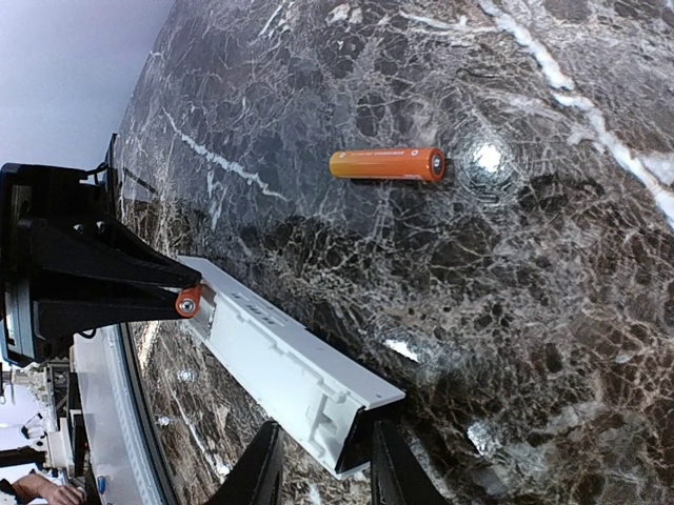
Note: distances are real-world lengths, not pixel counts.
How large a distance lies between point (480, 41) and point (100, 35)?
638mm

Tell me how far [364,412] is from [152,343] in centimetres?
24.8

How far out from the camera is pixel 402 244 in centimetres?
11.6

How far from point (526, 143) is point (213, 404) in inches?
7.96

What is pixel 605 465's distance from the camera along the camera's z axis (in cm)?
6.1

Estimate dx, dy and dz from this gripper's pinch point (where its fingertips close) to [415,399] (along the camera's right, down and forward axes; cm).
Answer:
(2.7, -0.6, 1.1)

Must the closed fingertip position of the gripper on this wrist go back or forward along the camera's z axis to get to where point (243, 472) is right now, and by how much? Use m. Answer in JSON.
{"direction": "back", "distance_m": 0.028}

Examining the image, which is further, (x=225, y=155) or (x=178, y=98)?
(x=178, y=98)

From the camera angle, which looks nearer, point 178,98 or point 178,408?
point 178,408

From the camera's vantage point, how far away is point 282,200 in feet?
0.541

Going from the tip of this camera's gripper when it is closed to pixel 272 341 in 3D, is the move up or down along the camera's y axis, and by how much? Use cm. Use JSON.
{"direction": "up", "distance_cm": 2.1}

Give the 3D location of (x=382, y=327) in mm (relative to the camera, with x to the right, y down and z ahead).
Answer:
(19, 25, 118)

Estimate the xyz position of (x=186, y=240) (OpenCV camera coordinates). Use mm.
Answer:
(-99, -9, 241)

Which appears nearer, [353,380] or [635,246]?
[635,246]

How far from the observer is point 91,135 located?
57.6 cm

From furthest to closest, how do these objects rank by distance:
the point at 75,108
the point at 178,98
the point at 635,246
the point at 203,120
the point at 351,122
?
the point at 75,108
the point at 178,98
the point at 203,120
the point at 351,122
the point at 635,246

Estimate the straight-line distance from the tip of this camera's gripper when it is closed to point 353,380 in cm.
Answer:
1.9

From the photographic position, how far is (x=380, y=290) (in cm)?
12.0

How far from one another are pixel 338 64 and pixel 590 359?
0.149 m

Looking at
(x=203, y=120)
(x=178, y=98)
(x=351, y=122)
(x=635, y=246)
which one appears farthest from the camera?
(x=178, y=98)

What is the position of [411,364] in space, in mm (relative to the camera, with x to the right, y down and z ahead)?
(26, 35, 108)

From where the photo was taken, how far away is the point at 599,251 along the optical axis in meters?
0.072

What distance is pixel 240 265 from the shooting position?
0.606 ft

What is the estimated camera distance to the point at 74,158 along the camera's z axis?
591 millimetres

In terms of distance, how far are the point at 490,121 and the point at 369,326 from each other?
7.8 centimetres

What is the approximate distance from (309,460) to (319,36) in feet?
0.653

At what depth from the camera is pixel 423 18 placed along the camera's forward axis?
0.117 m
